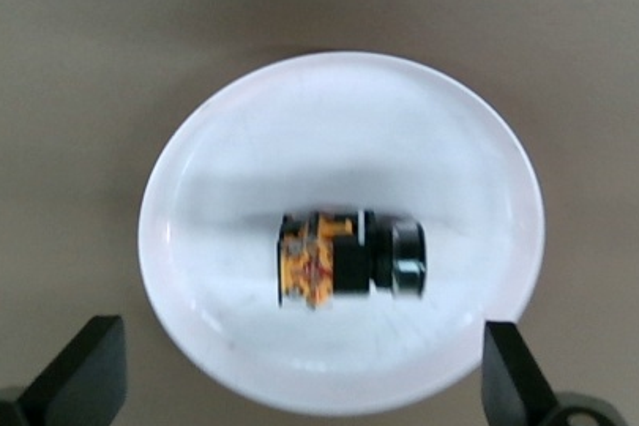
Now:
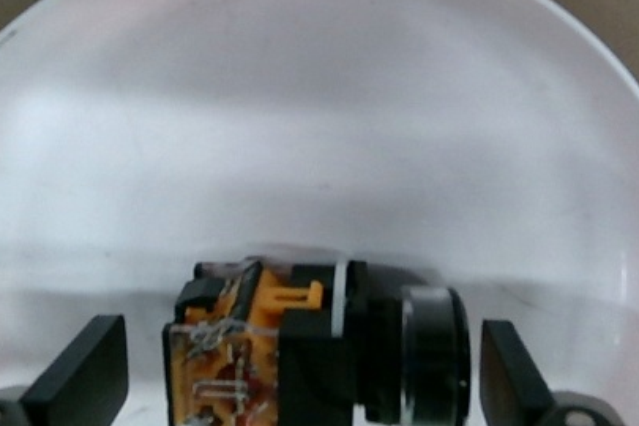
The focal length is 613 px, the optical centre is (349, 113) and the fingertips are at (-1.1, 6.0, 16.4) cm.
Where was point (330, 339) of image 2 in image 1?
[358, 246]
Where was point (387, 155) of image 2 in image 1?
[384, 155]
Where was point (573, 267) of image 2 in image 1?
[482, 211]
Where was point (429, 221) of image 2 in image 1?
[406, 187]
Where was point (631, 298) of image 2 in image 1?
[513, 225]
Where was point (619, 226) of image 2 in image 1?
[505, 189]
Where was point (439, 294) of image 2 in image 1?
[411, 226]
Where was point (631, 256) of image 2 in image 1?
[512, 203]
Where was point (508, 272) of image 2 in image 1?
[448, 214]
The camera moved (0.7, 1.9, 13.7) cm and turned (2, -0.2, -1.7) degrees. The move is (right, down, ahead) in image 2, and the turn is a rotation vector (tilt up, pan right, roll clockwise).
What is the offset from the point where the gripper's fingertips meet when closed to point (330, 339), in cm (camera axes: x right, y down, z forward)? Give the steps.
Same point in image 1: (358, 246)
Lens distortion: small
Corrected for the turn = (358, 246) rotated by (-2, 0.2, 1.7) degrees = (356, 269)
Disparity in y = 269 - 339 = -70 px
Pixels from centre = 269 - 113 = 156 px
Depth = (focal length * move down - pixels from centre * move ahead) / disparity = (613 * 1.9 - 156 * 13.7) / (-70) = (1164.7 - 2137.2) / (-70) = -972.5 / (-70) = 13.9 cm
Right of the camera = (x - centre x) * depth / focal length = (330 - 349) * 13.9 / 613 = -0.4 cm
Down from the camera = (y - centre y) * depth / focal length = (339 - 113) * 13.9 / 613 = 5.1 cm
Offset = (right, down, depth) - fingertips = (-0.4, 5.1, 13.9) - (-1.1, 6.0, 16.4) = (0.7, -0.9, -2.5) cm
Between the fingers? maybe
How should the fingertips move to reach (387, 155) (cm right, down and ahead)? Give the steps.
Same point in image 1: (384, 155)
Lens distortion: small, but the point shifts too little to triangulate reliably
Depth ~ 14.9 cm
Right of the camera = (x - centre x) * depth / focal length = (387 - 349) * 14.9 / 613 = 0.9 cm
Down from the camera = (y - centre y) * depth / focal length = (155 - 113) * 14.9 / 613 = 1.0 cm
Offset = (right, down, depth) - fingertips = (0.9, 1.0, 14.9) - (-1.1, 6.0, 16.4) = (2.0, -5.0, -1.5) cm
Between the fingers? no
